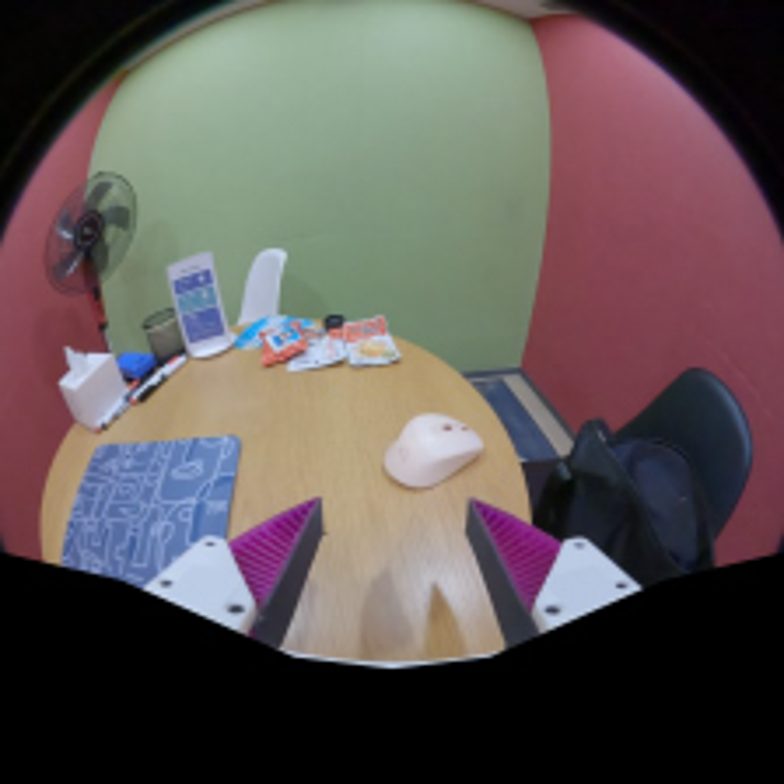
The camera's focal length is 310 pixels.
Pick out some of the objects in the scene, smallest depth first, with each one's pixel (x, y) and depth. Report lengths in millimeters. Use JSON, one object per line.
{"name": "white computer mouse", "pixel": [432, 446], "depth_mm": 302}
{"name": "white sign stand", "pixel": [194, 281], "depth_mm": 450}
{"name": "mesh pen holder", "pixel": [162, 334], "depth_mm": 475}
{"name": "orange snack packet", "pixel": [281, 344], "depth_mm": 504}
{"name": "white chair", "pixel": [260, 299], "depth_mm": 953}

